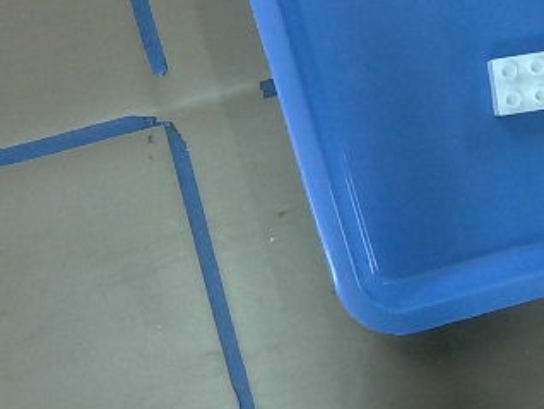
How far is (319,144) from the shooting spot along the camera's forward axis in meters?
0.439

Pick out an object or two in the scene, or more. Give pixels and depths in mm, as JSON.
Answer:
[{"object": "blue tray", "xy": [305, 177], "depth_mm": 438}]

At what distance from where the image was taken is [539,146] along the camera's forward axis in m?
0.451

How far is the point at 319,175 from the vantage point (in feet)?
1.433

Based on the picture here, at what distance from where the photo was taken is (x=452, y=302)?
439 mm

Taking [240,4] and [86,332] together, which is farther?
[86,332]

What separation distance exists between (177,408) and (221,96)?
19.0 cm

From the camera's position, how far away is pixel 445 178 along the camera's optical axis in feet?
1.508

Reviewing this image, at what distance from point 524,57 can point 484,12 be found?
39 millimetres

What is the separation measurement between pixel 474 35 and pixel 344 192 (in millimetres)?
119

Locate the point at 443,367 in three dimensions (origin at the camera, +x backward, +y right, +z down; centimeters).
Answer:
(-47.3, 10.3, 9.7)

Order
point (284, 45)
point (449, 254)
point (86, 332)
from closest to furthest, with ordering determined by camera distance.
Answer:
point (284, 45), point (449, 254), point (86, 332)

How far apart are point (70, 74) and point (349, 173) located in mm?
175

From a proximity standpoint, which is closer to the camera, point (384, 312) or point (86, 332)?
point (384, 312)

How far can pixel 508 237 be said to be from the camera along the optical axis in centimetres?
45.9

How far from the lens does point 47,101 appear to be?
1.592 feet

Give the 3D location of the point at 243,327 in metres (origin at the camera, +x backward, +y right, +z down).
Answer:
(-0.485, -0.016, 0.074)

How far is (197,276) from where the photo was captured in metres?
0.485
